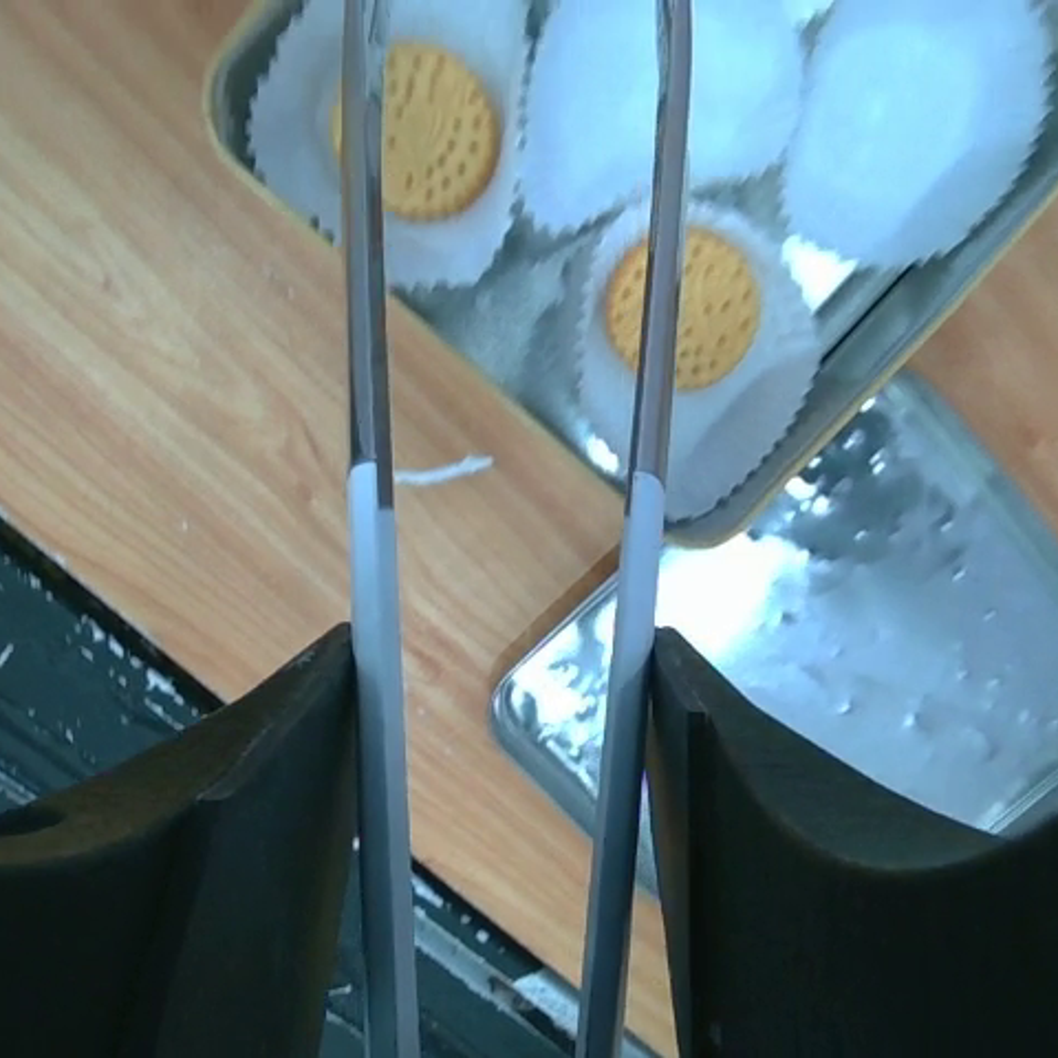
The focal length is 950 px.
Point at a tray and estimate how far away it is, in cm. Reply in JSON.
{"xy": [497, 318], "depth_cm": 28.6}
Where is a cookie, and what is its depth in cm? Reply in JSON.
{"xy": [439, 111], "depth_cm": 26.9}
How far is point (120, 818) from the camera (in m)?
0.074
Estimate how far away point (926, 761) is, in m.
0.351
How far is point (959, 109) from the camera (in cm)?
28.4
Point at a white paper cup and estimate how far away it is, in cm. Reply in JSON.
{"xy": [439, 252], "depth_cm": 27.6}
